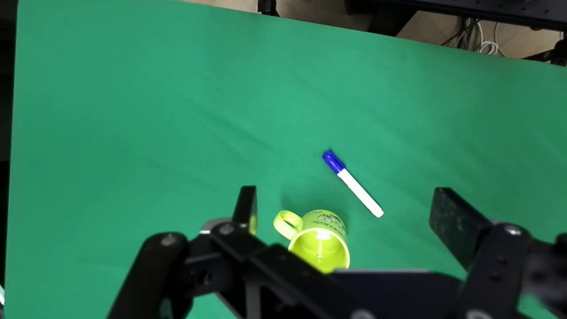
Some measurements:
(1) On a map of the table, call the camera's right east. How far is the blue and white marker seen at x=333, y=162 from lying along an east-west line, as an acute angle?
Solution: 47 deg
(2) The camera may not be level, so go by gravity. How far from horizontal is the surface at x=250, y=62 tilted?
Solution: 0 deg
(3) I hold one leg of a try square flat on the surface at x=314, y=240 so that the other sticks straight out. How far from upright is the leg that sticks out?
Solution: 7 deg
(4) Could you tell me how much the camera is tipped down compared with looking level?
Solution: 77 deg
